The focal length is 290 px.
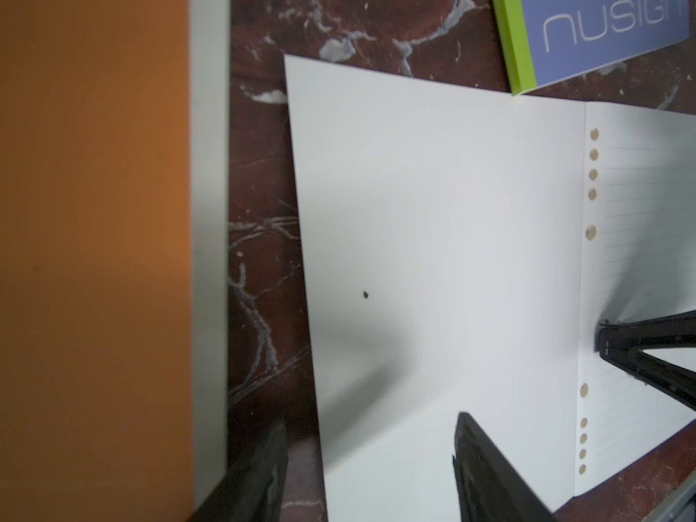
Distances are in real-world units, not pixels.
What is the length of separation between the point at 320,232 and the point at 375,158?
1.31 inches

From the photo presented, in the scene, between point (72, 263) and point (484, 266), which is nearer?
point (72, 263)

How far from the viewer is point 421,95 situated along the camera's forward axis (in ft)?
0.371

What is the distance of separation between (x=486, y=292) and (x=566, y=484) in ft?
0.442

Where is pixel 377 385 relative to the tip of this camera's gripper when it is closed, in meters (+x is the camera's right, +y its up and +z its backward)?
(0.005, 0.002, -0.024)

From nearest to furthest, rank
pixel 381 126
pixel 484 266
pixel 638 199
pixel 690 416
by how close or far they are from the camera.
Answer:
pixel 381 126 → pixel 484 266 → pixel 638 199 → pixel 690 416

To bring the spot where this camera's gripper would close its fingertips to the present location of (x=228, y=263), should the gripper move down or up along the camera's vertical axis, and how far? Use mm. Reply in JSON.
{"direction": "up", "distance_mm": 49}

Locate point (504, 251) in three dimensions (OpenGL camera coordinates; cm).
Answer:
(7.4, 0.4, -13.3)

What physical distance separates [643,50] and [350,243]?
0.618ft

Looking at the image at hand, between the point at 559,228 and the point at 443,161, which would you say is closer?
the point at 443,161

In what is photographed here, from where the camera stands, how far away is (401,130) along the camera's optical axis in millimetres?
111

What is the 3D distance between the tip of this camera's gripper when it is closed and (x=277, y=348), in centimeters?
3.9

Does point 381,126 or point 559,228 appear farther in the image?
point 559,228

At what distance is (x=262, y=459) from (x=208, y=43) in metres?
0.110

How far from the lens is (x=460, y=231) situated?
124 millimetres

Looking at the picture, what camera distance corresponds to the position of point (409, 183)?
11.4 centimetres

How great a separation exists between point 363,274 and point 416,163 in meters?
0.046

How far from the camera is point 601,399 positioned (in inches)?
6.69

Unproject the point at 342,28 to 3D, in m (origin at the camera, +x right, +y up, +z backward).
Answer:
(-0.001, 0.076, -0.101)

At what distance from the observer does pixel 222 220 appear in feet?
0.312

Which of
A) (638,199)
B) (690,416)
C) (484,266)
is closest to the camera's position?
(484,266)

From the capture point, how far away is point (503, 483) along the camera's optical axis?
6.3cm

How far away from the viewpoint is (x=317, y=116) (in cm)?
10.1

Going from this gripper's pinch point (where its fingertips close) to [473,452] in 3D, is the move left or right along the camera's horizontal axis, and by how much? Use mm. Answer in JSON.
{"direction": "right", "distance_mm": 26}

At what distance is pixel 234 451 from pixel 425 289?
0.089m

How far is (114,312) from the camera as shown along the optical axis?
6.7 cm

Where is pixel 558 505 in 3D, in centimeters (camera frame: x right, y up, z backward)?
(12.7, -13.7, -16.6)
